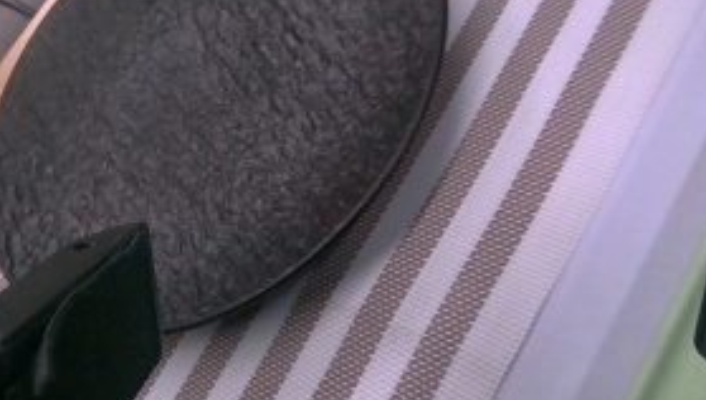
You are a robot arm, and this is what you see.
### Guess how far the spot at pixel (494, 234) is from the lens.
The spot at pixel (494, 234) sits about 16.7 cm away.

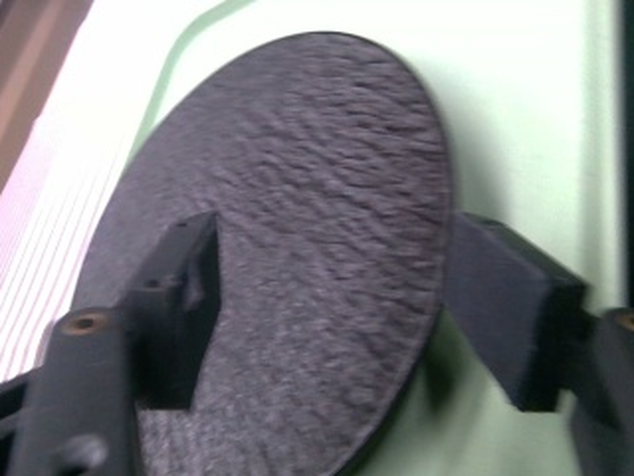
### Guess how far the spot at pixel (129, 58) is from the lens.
The spot at pixel (129, 58) sits about 39.7 cm away.

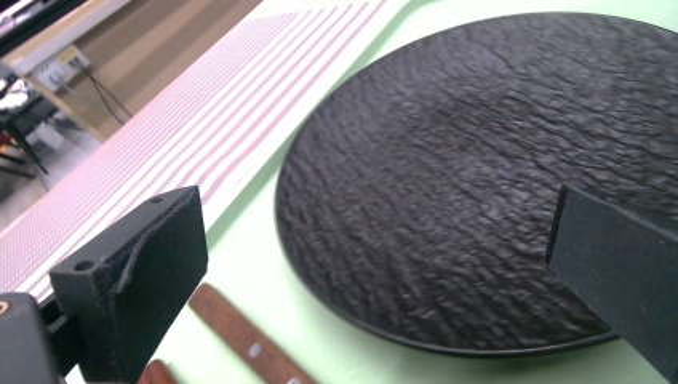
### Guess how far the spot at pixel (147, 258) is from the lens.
The spot at pixel (147, 258) sits about 6.7 cm away.

